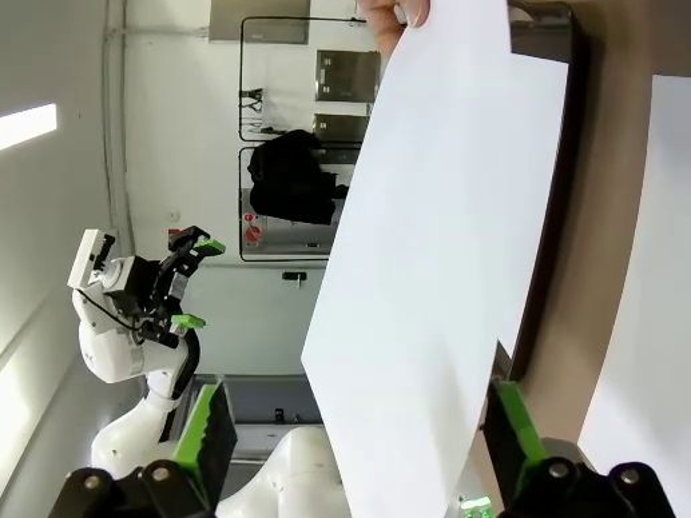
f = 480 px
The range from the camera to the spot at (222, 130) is 399.0 centimetres.
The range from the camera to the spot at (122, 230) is 408.5 centimetres.
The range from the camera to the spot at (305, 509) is 70.5 centimetres.
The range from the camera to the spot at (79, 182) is 319.9 centimetres.
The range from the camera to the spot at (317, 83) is 388.6 centimetres.
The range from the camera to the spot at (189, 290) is 467.4 centimetres.
